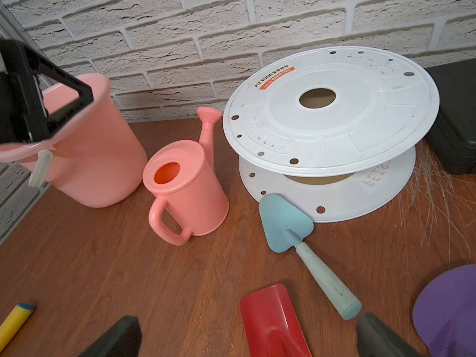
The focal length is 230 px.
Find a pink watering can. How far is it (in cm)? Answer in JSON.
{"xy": [187, 189], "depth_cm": 30.7}
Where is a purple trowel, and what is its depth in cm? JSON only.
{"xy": [461, 308], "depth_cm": 24.0}
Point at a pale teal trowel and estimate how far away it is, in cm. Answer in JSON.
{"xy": [285, 224], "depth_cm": 34.3}
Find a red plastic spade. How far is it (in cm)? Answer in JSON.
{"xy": [273, 336], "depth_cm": 27.1}
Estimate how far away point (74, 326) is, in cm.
35.2
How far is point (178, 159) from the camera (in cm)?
32.6
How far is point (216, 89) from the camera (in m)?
0.552
